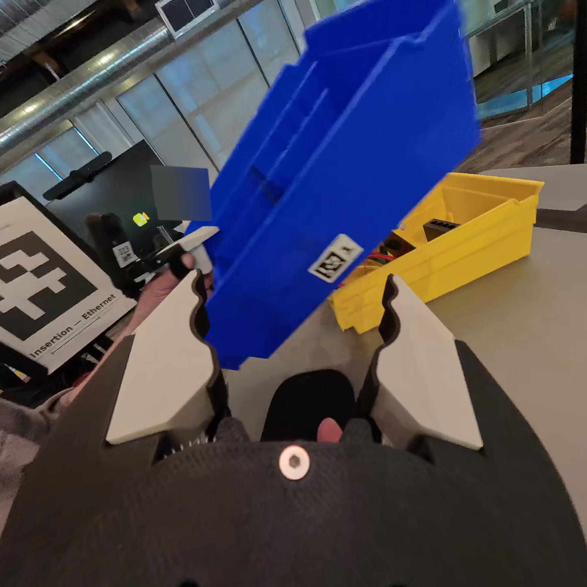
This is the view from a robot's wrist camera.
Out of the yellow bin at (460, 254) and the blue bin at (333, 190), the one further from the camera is the yellow bin.
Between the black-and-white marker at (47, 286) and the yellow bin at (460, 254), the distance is 73 cm.
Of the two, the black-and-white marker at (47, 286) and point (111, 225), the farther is the black-and-white marker at (47, 286).
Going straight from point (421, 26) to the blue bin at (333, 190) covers 10 cm.
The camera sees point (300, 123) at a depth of 30 cm.
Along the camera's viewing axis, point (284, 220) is 16 cm out.
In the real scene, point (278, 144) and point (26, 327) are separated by 57 cm, point to point.
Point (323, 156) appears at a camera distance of 14 cm.
